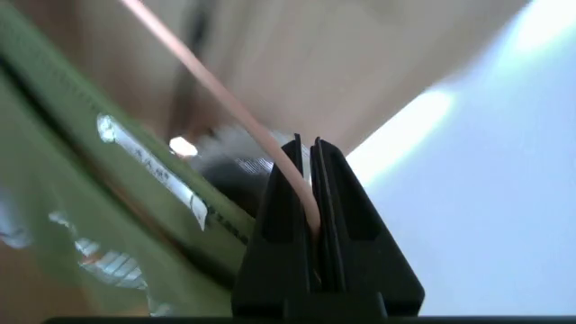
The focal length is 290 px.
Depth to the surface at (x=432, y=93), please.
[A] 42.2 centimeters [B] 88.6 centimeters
B
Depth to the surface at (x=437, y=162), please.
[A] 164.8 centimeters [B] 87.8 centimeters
B
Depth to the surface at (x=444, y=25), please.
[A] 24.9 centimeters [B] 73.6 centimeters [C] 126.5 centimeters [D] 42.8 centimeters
B
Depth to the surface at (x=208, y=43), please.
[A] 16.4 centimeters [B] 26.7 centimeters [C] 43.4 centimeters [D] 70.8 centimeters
D
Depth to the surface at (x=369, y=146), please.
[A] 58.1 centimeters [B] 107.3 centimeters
B
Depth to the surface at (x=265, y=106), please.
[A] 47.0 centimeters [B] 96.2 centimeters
B
